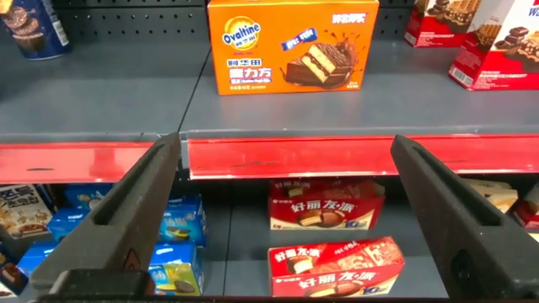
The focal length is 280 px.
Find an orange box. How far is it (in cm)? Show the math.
Pixel: (290, 45)
Edge pixels: (212, 47), (369, 47)
Size in pixels = 369 - 212 = 157 px
Actual size ≈ 18.7 cm
Distance = focal length * actual size / size in pixels = 280 * 18.7 / 157 = 33.4 cm
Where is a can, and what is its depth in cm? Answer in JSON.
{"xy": [32, 23], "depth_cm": 40.4}
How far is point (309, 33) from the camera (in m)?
0.309
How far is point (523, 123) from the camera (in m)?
0.286
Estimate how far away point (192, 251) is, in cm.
52.0
